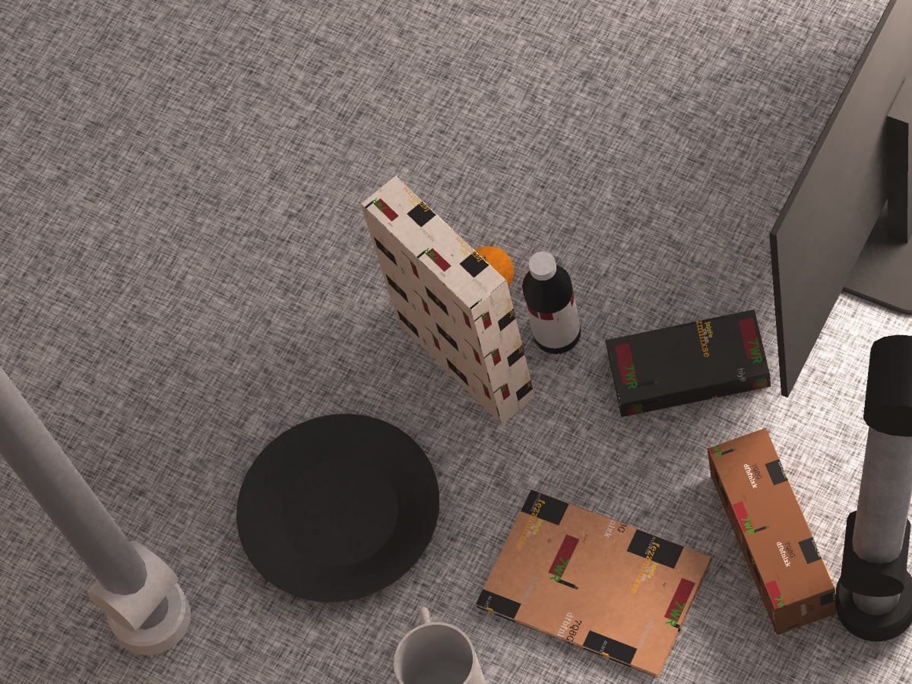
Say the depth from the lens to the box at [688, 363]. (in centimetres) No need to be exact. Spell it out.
Three hundred thirty-eight centimetres
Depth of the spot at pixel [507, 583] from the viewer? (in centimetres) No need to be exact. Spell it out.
Three hundred thirty-one centimetres
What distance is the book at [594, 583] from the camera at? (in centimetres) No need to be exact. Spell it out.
Three hundred twenty-nine centimetres
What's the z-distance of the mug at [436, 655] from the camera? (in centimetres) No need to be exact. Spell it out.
Three hundred twenty-seven centimetres
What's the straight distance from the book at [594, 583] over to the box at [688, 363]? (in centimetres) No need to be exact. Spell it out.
Twenty-eight centimetres
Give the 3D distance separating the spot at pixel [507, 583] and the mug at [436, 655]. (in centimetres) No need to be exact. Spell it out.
Twelve centimetres
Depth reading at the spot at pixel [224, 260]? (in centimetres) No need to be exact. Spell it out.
Three hundred fifty-six centimetres
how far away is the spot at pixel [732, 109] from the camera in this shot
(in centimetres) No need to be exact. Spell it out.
Three hundred fifty-six centimetres
